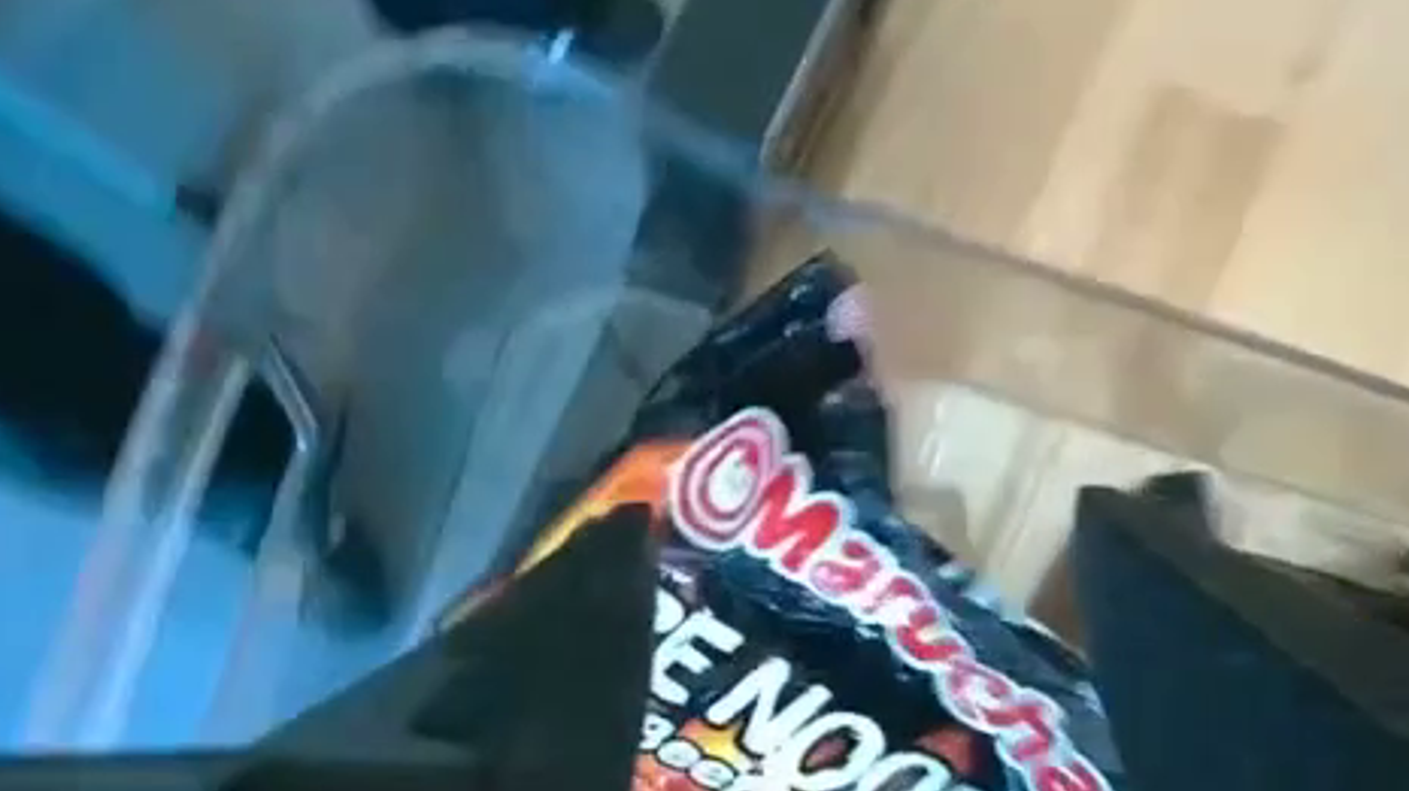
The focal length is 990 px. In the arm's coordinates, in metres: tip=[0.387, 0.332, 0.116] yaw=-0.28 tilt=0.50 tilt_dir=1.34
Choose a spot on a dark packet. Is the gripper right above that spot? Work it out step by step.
Dark packet: pixel (831, 725)
Going straight down, the gripper lands at: (831, 555)
Error right in the picture ≈ 0.000 m
Error up in the picture ≈ -0.025 m
Picture right, in the arm's axes = (cos(yaw), sin(yaw)) = (cos(-0.28), sin(-0.28)) = (0.961, -0.276)
Picture up, in the arm's axes = (-sin(yaw), cos(yaw)) = (0.276, 0.961)
Move = error right × picture right + error up × picture up = 0.000 × (0.961, -0.276) + (-0.025) × (0.276, 0.961) = (-0.007, -0.024) m
Goal = tip + move = (0.387, 0.332) + (-0.007, -0.024) = (0.380, 0.308) m
Length of the move = √((-0.007)² + (-0.024)²) = 0.025 m
Lined up (within 0.02 m)? 0.025 ≥ 0.02, so no
